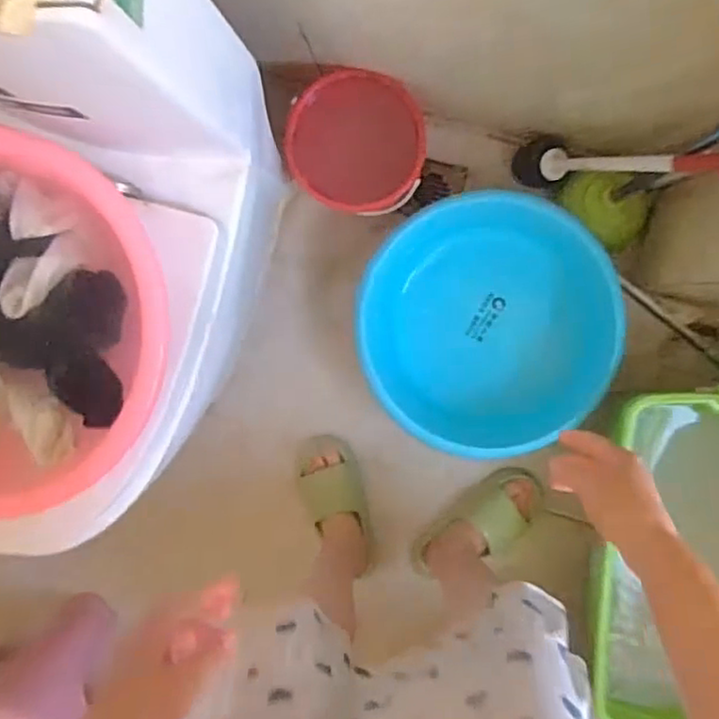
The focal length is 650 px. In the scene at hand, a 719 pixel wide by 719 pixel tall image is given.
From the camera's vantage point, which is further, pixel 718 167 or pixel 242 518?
pixel 242 518

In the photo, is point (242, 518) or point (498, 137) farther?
point (242, 518)

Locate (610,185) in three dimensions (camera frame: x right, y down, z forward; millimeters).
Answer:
(427, -300, 1087)

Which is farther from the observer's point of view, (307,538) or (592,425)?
(307,538)

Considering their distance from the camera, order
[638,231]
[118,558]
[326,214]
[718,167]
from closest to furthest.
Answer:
[718,167] → [638,231] → [326,214] → [118,558]

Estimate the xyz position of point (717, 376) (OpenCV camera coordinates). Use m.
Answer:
(0.625, 0.026, 1.122)

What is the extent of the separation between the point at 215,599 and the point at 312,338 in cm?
88.4

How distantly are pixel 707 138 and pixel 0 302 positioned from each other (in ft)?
2.771

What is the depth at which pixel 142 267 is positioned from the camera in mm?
633

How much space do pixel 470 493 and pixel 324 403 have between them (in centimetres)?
37.1

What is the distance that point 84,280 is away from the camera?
2.292ft

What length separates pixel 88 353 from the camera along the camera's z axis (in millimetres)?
690

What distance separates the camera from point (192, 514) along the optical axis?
4.729 ft

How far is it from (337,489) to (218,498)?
34.9 cm

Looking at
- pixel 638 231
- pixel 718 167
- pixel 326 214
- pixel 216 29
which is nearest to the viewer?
pixel 216 29

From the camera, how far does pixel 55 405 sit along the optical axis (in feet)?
2.325

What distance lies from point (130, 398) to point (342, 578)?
0.690m

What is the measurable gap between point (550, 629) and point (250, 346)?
2.665 ft

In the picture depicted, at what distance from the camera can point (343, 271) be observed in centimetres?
130.0

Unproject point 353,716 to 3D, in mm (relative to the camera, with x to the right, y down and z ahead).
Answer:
(-5, 374, 705)

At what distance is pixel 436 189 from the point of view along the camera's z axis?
4.005 ft

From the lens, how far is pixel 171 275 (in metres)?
0.730

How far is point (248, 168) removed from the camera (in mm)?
794
